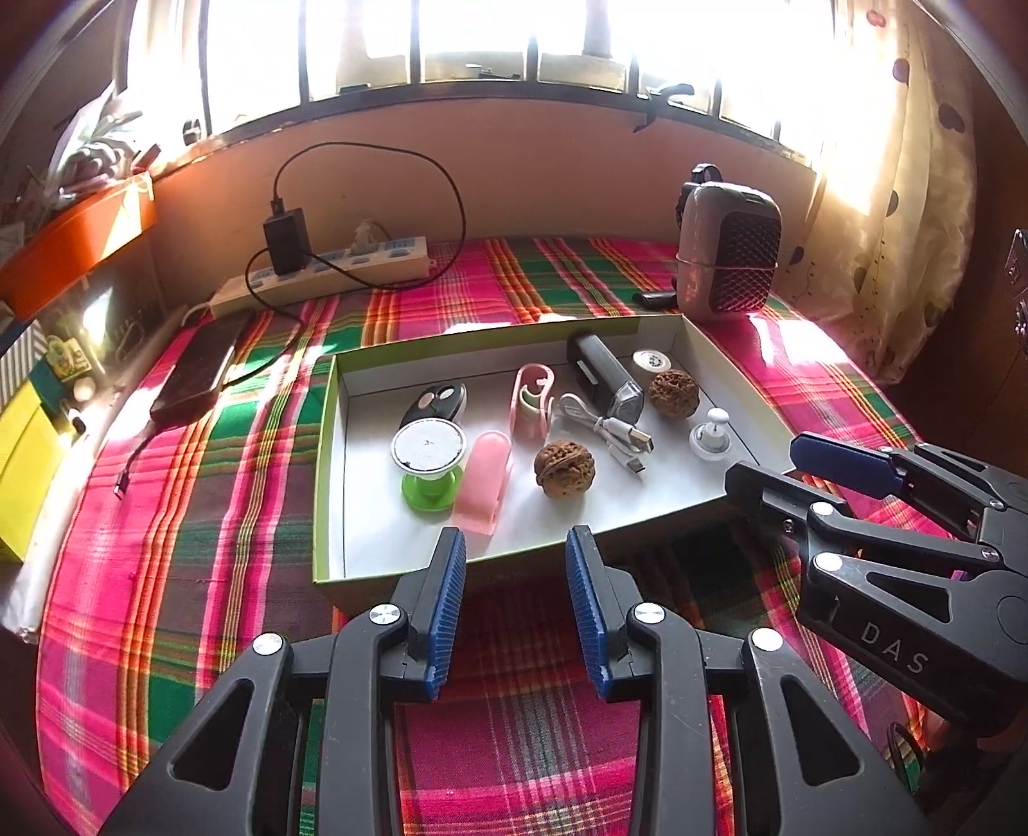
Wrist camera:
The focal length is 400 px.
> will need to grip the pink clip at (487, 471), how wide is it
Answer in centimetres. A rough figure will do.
around 2 centimetres
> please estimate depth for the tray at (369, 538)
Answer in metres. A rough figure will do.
around 0.17 metres
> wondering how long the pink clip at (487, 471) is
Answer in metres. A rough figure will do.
around 0.05 metres
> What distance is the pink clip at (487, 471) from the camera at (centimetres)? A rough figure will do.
around 17 centimetres
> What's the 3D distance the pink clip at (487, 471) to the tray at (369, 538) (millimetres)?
around 65 millimetres
